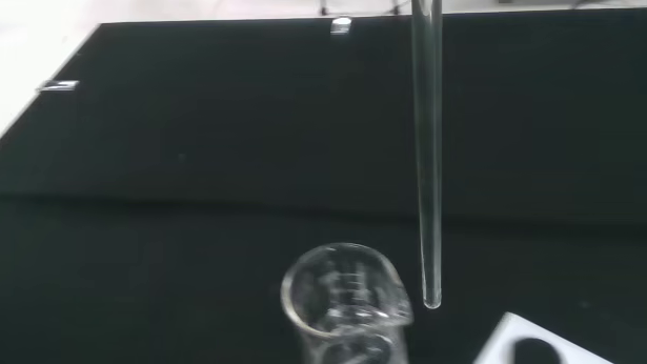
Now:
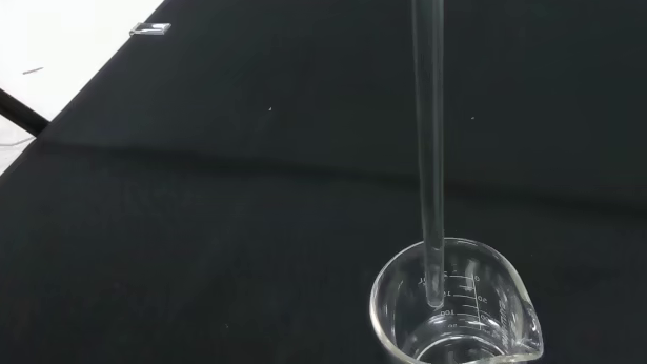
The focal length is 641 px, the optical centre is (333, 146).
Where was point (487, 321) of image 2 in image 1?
[373, 311]
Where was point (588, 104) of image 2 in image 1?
[444, 143]
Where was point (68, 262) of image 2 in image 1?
[1, 300]
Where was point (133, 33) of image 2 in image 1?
[40, 90]
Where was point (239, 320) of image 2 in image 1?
[167, 334]
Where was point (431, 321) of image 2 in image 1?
[331, 313]
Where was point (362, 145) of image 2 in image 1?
[265, 183]
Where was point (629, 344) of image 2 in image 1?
[478, 321]
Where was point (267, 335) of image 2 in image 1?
[193, 344]
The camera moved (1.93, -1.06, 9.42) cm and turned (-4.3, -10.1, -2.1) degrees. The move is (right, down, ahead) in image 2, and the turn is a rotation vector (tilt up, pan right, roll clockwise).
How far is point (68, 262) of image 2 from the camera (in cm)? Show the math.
In image 1: (1, 300)
Lens distortion: small
Without the rotation = (1, 300) rotated by (4.3, 10.1, 2.1) degrees = (133, 232)
Parallax in x = 133 − 68 = 65 px
Pixels from centre = 133 − 333 = -200 px
Depth = (focal length × move right − pixels from centre × move ahead) / parallax = (641 × 1.93 − (-200) × 9.42) / 65 = (1237.13 − (-1884)) / 65 = 3121.13 / 65 = 48.0 cm
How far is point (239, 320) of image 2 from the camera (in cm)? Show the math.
In image 1: (167, 334)
Lens distortion: small
Without the rotation = (167, 334) rotated by (4.3, 10.1, 2.1) degrees = (280, 274)
Parallax in y = 274 − 320 = -46 px
Pixels from centre = 274 − 146 = 128 px
Depth = (focal length × move down − pixels from centre × move ahead) / parallax = (641 × (-1.06) − 128 × 9.42) / (-46) = (-679.46 − 1205.76) / (-46) = -1885.22 / (-46) = 41.0 cm
